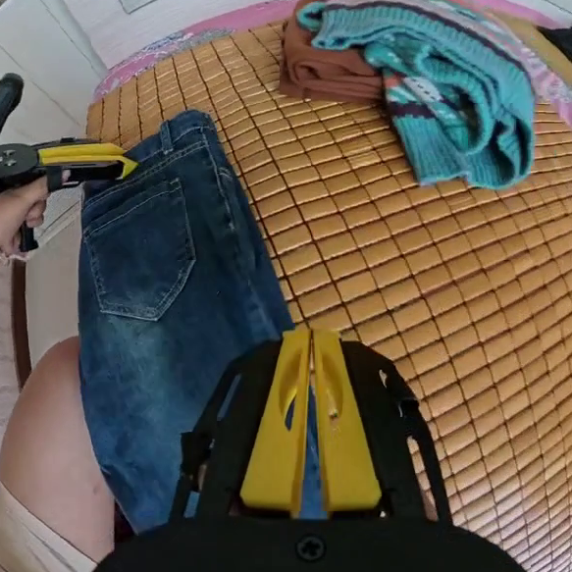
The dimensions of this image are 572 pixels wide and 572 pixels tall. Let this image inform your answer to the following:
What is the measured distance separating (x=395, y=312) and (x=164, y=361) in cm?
22.3

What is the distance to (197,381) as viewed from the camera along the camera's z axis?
23.7cm

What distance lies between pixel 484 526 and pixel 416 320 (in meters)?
0.237

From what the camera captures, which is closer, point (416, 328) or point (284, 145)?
point (416, 328)

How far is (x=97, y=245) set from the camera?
297 millimetres

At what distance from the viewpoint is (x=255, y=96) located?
329 mm

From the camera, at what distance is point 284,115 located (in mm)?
312

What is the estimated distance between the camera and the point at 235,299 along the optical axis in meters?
0.253

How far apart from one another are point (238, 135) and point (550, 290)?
0.402 m

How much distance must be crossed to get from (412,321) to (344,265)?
0.265ft

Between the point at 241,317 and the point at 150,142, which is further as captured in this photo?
the point at 150,142

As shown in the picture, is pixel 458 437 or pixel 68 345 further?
pixel 68 345

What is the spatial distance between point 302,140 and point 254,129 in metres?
0.063

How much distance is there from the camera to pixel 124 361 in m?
0.254

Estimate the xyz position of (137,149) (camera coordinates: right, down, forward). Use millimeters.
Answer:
(-203, -192, 333)

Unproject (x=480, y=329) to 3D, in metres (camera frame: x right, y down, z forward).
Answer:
(0.184, 0.035, 0.219)

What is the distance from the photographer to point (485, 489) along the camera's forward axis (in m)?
0.174

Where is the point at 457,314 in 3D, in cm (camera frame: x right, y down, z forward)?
(16.0, 2.2, 22.6)

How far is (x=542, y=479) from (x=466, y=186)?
1.111 feet

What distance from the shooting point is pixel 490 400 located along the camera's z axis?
0.652 feet

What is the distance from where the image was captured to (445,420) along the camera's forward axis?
201 millimetres
